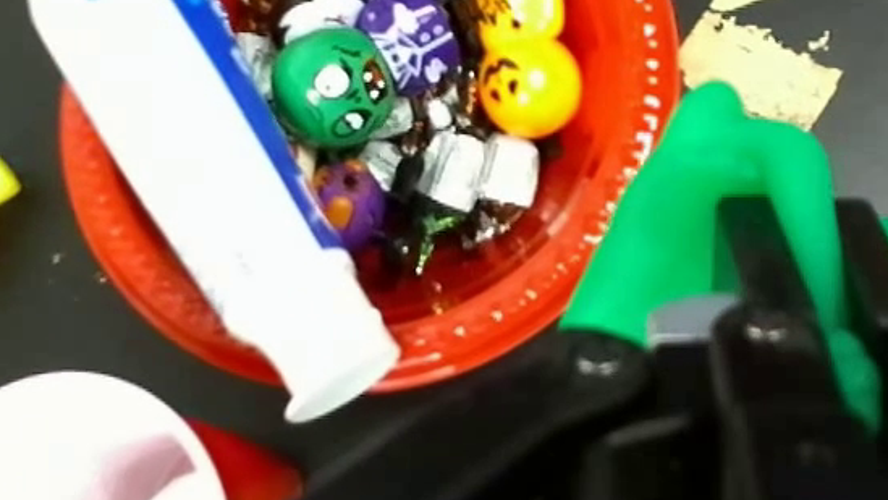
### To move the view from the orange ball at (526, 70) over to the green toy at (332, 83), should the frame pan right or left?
Left.

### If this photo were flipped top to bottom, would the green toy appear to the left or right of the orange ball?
Left.

